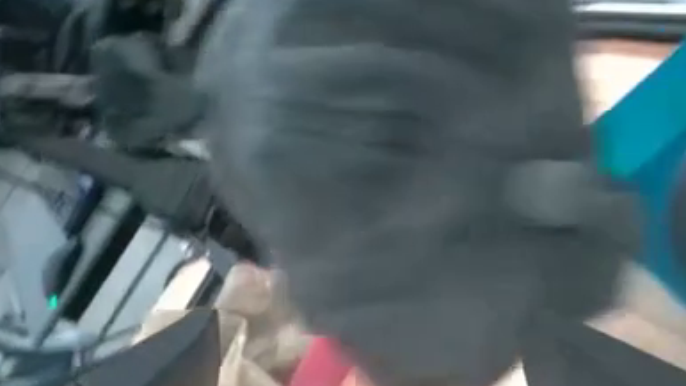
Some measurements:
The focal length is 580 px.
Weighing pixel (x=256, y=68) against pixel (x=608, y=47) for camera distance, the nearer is pixel (x=256, y=68).
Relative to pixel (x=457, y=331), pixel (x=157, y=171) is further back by 0.504m.
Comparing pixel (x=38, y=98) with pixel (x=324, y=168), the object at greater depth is pixel (x=38, y=98).
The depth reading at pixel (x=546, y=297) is 0.188m.
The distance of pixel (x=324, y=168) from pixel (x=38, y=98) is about 0.233m.
